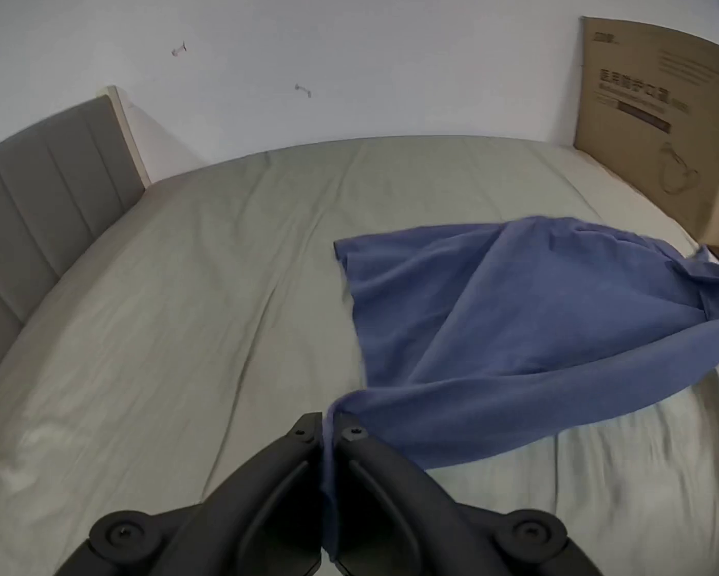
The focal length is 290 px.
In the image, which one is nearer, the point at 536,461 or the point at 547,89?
the point at 536,461

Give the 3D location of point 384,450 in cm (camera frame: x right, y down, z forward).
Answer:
(0.8, 4.8, 7.9)

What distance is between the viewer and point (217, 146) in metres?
0.765

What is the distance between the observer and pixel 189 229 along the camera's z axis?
0.450m

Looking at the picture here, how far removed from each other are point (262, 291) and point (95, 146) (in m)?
0.739

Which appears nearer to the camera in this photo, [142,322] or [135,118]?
[142,322]

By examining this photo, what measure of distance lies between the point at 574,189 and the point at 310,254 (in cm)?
56.0

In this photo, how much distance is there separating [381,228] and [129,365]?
0.352 m

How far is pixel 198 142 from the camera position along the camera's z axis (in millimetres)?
743

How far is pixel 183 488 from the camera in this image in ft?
0.506

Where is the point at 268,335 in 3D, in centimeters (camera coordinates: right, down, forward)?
(-8.6, 4.5, 26.4)

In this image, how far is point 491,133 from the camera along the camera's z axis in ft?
2.620

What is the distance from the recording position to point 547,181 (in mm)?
511

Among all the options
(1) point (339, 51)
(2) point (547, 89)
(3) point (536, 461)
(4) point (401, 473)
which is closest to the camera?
(4) point (401, 473)

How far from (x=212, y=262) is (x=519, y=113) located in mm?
977

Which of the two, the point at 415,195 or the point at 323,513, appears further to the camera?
the point at 415,195

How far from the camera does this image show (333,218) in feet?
1.375

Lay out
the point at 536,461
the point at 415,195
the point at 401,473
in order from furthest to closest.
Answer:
the point at 415,195, the point at 536,461, the point at 401,473

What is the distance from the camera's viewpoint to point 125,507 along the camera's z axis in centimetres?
13.3

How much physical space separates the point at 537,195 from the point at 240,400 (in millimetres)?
554

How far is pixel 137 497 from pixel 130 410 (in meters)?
0.088

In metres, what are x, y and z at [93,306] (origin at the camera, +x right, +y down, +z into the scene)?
(-0.399, 0.026, 0.316)

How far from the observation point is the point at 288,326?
0.890ft
